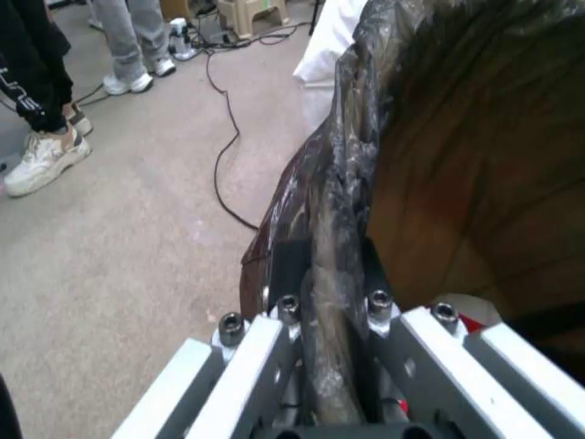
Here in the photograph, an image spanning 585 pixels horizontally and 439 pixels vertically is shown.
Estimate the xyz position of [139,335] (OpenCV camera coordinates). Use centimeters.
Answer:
(-33.7, 19.1, 65.7)

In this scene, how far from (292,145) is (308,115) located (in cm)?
19.0

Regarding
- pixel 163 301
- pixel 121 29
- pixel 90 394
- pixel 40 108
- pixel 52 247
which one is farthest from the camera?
pixel 121 29

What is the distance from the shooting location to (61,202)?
1006mm

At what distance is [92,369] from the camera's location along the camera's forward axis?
24.27 inches

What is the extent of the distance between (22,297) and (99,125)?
0.781 metres

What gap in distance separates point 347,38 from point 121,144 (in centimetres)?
96.3

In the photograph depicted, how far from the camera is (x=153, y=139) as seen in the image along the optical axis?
1214 millimetres

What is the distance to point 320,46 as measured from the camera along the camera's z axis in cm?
78.8

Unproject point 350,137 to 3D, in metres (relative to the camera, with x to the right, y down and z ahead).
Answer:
(0.025, -0.027, 0.131)

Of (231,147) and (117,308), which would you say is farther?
(231,147)

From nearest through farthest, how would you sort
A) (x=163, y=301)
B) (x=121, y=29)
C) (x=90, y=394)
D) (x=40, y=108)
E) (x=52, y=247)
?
(x=90, y=394)
(x=163, y=301)
(x=52, y=247)
(x=40, y=108)
(x=121, y=29)

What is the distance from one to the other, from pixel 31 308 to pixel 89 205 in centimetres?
31.9

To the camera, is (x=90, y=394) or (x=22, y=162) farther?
(x=22, y=162)

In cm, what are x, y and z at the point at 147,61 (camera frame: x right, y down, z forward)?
(-80.4, -65.7, 164.7)

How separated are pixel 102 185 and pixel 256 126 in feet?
1.881

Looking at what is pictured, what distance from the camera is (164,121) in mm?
1299

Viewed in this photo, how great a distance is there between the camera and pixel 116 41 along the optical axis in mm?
1438

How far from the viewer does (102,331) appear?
0.674m

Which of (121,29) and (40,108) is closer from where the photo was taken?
(40,108)

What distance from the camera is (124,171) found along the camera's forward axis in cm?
108.5

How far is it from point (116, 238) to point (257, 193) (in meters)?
0.422

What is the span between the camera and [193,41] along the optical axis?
187.0 cm
